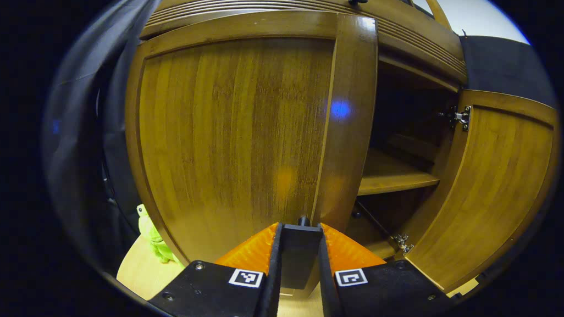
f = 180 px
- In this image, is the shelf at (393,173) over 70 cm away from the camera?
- No
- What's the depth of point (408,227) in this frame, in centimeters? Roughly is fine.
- About 33 cm
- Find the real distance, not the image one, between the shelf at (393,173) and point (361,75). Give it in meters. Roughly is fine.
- About 0.27 m
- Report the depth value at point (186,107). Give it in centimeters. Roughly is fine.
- About 11 cm
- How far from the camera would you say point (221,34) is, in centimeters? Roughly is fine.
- About 9 cm
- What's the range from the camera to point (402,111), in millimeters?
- About 357 mm
